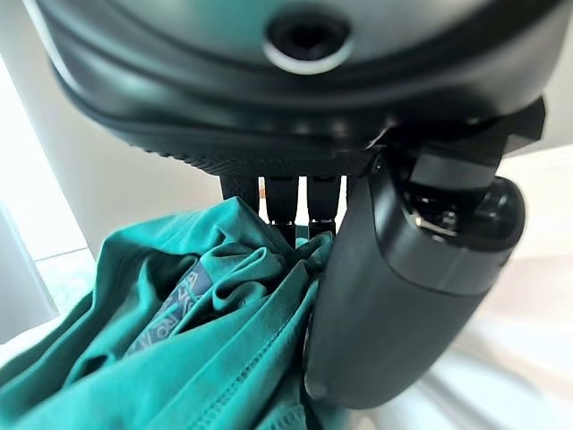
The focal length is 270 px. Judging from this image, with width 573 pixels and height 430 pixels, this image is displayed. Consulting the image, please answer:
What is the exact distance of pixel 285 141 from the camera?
0.062m

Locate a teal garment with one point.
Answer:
(198,340)

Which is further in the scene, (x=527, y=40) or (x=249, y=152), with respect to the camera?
(x=249, y=152)

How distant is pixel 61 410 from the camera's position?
8.3cm

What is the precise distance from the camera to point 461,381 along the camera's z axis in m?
0.116

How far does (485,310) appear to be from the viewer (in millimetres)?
148

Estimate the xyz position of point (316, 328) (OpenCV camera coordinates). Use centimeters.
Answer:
(0.5, 3.0, 8.0)

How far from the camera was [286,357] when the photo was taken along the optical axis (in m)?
0.087

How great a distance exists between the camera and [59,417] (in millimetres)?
81

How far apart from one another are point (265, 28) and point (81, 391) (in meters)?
0.116

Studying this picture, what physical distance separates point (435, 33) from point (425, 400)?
0.414 feet

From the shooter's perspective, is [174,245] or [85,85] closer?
[85,85]

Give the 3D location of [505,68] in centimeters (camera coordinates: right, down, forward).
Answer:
(3.6, -2.8, 4.8)

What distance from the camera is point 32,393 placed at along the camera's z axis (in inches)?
3.80

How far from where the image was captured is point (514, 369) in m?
0.115

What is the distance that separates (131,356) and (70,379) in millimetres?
30

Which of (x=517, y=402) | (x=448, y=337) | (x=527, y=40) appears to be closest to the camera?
(x=527, y=40)

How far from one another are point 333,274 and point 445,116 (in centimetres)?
4.3
